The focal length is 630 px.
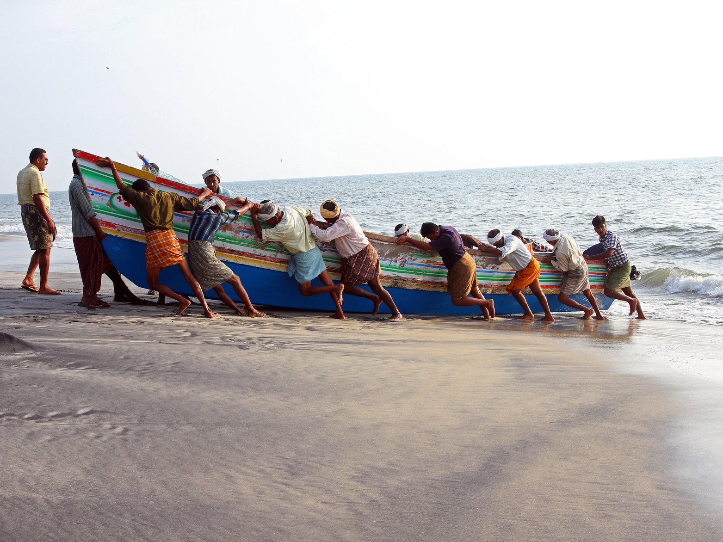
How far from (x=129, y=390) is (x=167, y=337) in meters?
1.41

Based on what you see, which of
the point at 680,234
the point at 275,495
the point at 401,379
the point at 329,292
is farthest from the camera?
the point at 680,234

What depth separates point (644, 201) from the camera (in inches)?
1217

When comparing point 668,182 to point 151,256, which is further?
point 668,182

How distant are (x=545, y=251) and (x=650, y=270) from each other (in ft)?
17.5

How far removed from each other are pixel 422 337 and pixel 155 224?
8.83 ft

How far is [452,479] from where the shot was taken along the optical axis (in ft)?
8.70

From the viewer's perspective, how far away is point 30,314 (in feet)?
17.7

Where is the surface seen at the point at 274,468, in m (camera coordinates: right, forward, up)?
(-0.36, 2.63, -0.82)

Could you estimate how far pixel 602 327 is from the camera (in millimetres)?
7826

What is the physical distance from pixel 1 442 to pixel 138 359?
4.58 feet

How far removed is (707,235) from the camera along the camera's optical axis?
1653 cm

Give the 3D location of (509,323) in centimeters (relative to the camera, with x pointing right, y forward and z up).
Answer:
(182, 779, -64)

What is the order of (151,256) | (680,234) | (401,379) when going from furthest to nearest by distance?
(680,234) > (151,256) > (401,379)

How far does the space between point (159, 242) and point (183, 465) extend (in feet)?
12.1

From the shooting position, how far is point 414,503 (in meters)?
2.43

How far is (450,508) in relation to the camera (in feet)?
7.92

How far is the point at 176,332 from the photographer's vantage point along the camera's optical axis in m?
5.00

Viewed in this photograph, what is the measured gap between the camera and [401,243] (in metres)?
7.43

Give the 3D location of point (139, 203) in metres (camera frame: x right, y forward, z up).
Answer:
(-2.05, 5.78, 0.62)

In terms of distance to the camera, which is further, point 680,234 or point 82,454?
point 680,234

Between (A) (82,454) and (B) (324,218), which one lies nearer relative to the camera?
(A) (82,454)

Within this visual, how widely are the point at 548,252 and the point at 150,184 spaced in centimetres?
527
